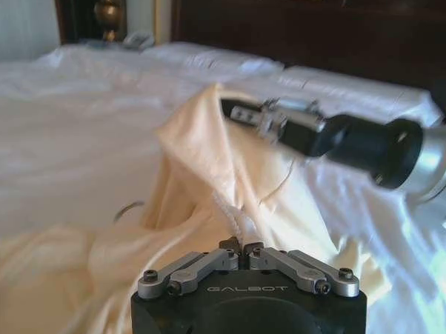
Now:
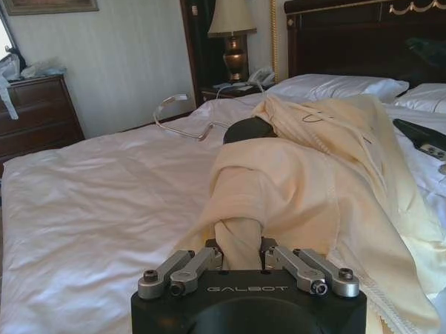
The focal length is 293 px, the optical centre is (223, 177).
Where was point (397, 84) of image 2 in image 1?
[274, 64]
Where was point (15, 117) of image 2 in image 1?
out of view
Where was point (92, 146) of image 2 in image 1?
out of view
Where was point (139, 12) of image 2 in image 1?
out of view
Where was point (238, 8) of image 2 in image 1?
out of view
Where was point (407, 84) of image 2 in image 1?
[282, 65]
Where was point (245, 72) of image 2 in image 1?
[122, 31]
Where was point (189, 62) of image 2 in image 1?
[56, 12]
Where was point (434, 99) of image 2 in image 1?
[303, 78]
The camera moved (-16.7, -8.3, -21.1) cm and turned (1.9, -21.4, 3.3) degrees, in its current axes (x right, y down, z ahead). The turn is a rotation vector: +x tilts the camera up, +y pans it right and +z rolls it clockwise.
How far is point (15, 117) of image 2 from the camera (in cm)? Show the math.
In image 1: out of view, so can't triangulate
Estimated depth: about 250.0 cm
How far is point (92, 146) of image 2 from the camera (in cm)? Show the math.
In image 1: out of view, so can't triangulate
Estimated depth: about 148.0 cm
